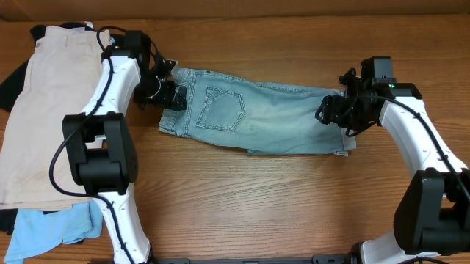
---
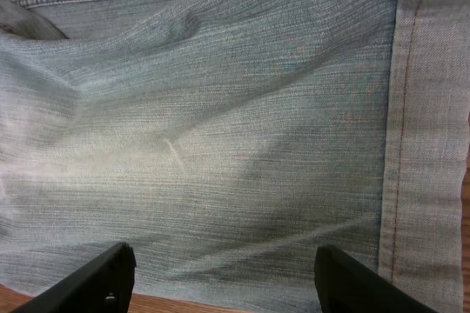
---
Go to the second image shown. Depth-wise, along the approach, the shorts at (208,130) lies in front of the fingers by 10.2 centimeters.
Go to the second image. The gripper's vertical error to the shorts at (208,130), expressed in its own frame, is 0.9 centimeters up.
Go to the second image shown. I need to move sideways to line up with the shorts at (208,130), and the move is 1.1 centimeters to the left.
